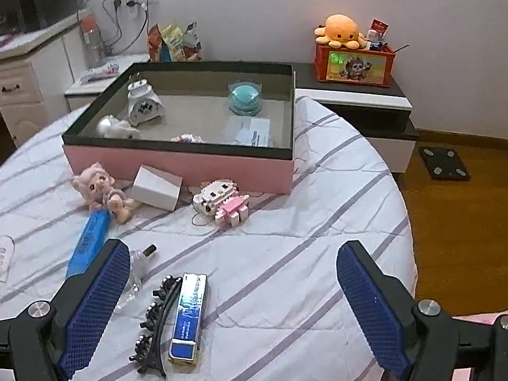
Turn the image a quarter turn counterclockwise. Which of the pink-white brick toy or the black hair clip would then be further left? The pink-white brick toy
Which half of a non-mirrored copy of this photo contains the pig doll, right or left? Left
If this photo were cut into a left photo and a right photo, which one, left or right, would the black hair clip mostly be missing from? Right
Sliding the camera sideways to get the black hair clip out of the shot quickest, which way should it move, right or left? Right
In the image, which direction should the pig doll be nudged to increase its distance from the pink-white brick toy, right or left? Left
